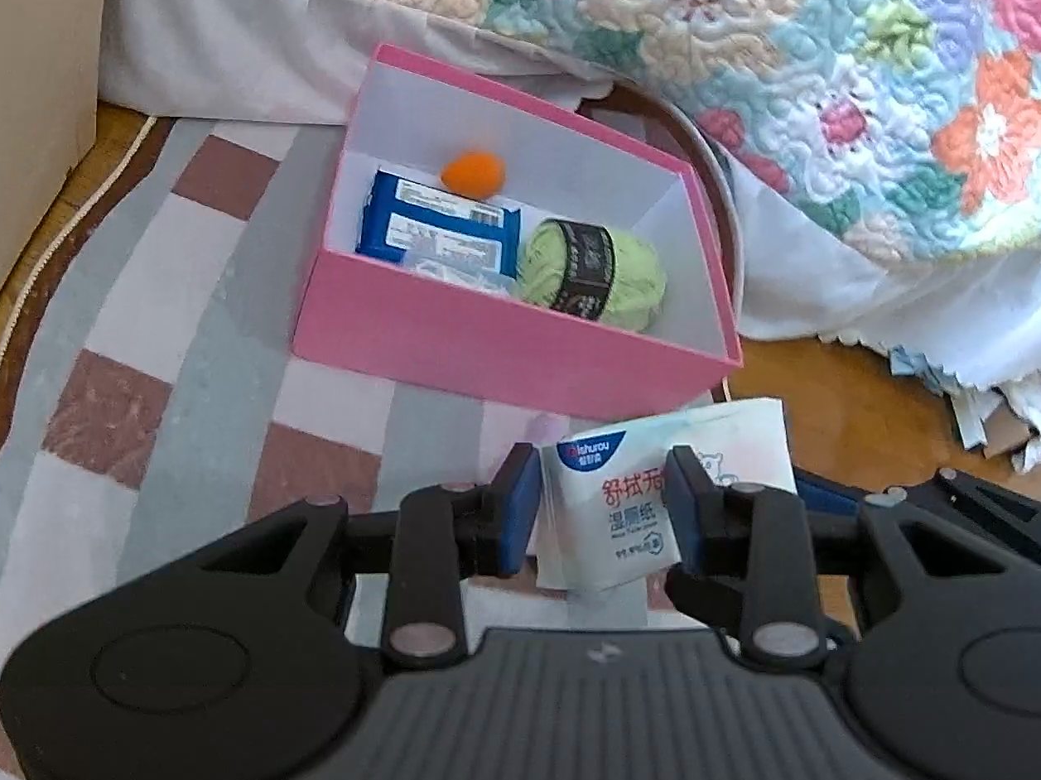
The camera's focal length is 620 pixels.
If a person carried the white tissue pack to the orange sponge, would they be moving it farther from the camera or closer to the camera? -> farther
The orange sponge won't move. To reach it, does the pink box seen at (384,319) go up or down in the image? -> up
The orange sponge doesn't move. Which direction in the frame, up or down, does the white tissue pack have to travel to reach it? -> up
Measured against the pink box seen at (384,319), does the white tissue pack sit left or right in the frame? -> right
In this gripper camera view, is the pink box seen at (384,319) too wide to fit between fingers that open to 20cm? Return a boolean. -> true
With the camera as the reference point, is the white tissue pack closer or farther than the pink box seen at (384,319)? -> closer
